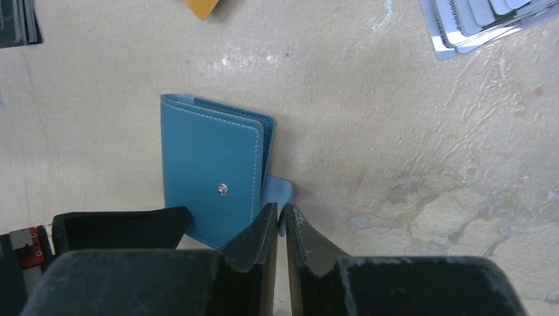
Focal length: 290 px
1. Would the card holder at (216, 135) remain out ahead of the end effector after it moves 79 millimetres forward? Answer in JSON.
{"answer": false}
